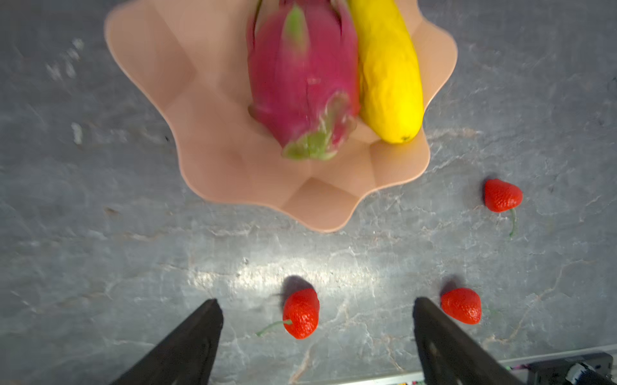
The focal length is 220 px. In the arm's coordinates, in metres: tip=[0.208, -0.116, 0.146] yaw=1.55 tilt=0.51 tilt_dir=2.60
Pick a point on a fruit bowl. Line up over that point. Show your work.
Fruit bowl: at (176, 43)
Where the gripper would land: (273, 237)
Gap right in the image ≈ -0.075 m
Gap up in the image ≈ 0.151 m
Image right, in the arm's axes = (cos(yaw), sin(yaw)) = (cos(1.55), sin(1.55)) = (0.021, 1.000)
Image up, in the arm's axes = (-sin(yaw), cos(yaw)) = (-1.000, 0.021)
Move = gap right * image right + gap up * image up = -0.075 * (0.021, 1.000) + 0.151 * (-1.000, 0.021) = (-0.153, -0.072) m
New position = tip + move = (0.208, -0.116) + (-0.153, -0.072) = (0.055, -0.188) m
Length of the move = sqrt((-0.153)^2 + (-0.072)^2) = 0.169 m
Lined up already (within 0.02 m)? 0.169 >= 0.02, so no
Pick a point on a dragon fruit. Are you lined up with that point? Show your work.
Dragon fruit: at (303, 47)
Where the gripper would land: (273, 237)
Gap right in the image ≈ 0.009 m
Gap up in the image ≈ 0.132 m
Image right, in the arm's axes = (cos(yaw), sin(yaw)) = (cos(1.55), sin(1.55)) = (0.021, 1.000)
Image up, in the arm's axes = (-sin(yaw), cos(yaw)) = (-1.000, 0.021)
Move = gap right * image right + gap up * image up = 0.009 * (0.021, 1.000) + 0.132 * (-1.000, 0.021) = (-0.132, 0.012) m
New position = tip + move = (0.208, -0.116) + (-0.132, 0.012) = (0.076, -0.104) m
Length of the move = sqrt((-0.132)^2 + 0.012^2) = 0.133 m
Lined up (within 0.02 m)? 0.133 >= 0.02, so no
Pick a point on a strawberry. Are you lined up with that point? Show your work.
Strawberry: at (461, 303)
Where the gripper would land: (273, 237)
Gap right in the image ≈ 0.222 m
Gap up in the image ≈ -0.084 m
Image right, in the arm's axes = (cos(yaw), sin(yaw)) = (cos(1.55), sin(1.55)) = (0.021, 1.000)
Image up, in the arm's axes = (-sin(yaw), cos(yaw)) = (-1.000, 0.021)
Move = gap right * image right + gap up * image up = 0.222 * (0.021, 1.000) + (-0.084) * (-1.000, 0.021) = (0.089, 0.220) m
New position = tip + move = (0.208, -0.116) + (0.089, 0.220) = (0.297, 0.104) m
Length of the move = sqrt(0.089^2 + 0.220^2) = 0.237 m
Lined up (within 0.02 m)? 0.237 >= 0.02, so no
